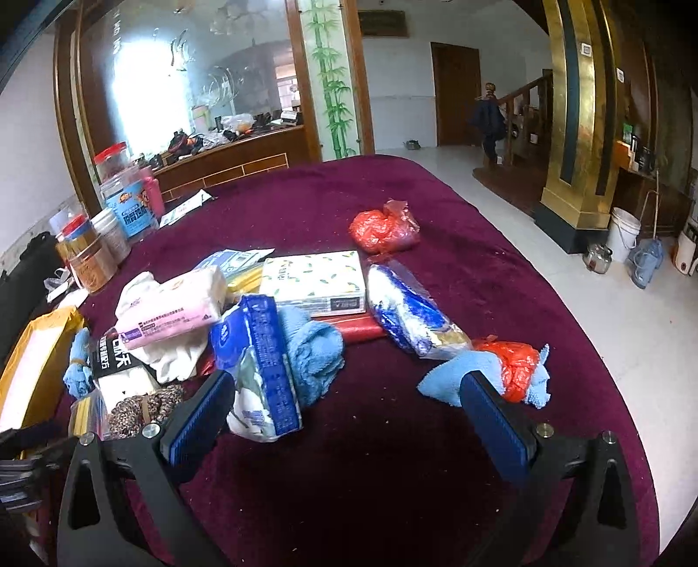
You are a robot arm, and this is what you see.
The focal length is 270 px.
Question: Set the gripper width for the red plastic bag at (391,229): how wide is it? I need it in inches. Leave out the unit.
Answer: 2.6

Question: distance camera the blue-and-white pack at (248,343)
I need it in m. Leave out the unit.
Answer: 0.120

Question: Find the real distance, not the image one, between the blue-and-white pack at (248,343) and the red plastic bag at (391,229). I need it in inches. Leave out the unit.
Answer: 7.6

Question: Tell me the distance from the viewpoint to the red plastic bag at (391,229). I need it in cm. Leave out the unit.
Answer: 26.4

